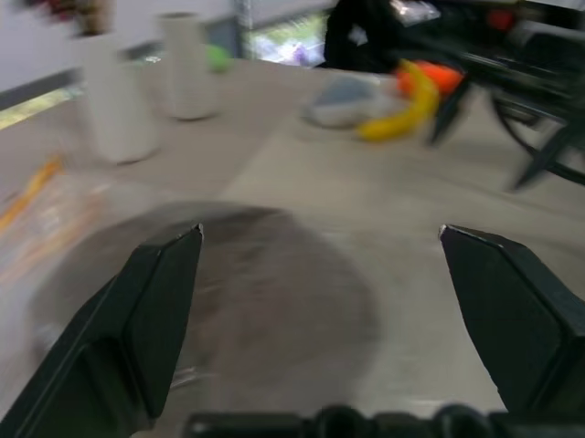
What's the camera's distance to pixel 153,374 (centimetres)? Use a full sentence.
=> The camera is separated from pixel 153,374 by 6.9 centimetres.
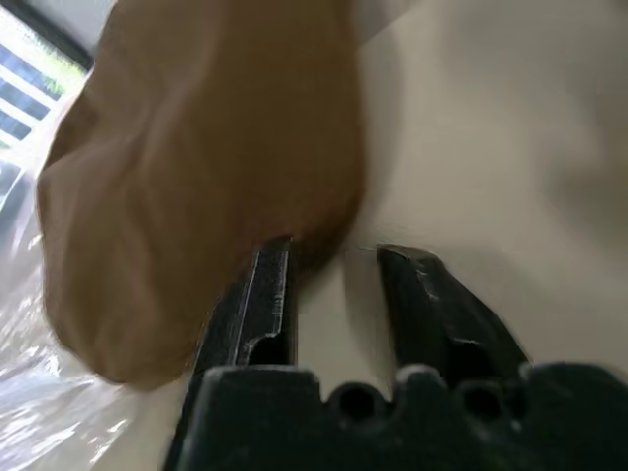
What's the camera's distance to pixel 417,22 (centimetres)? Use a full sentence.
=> The camera is separated from pixel 417,22 by 13.2 centimetres.
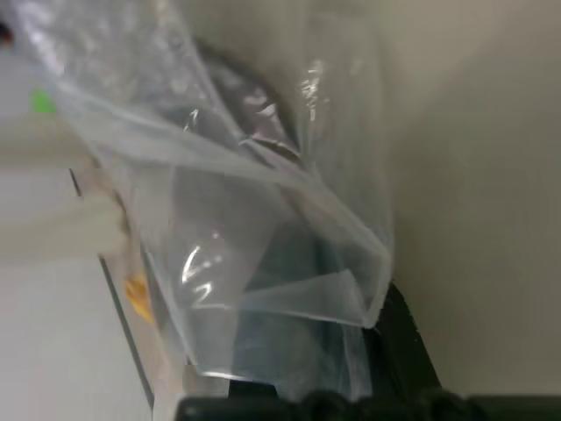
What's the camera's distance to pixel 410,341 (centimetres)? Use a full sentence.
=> The camera is separated from pixel 410,341 by 6.6 centimetres.
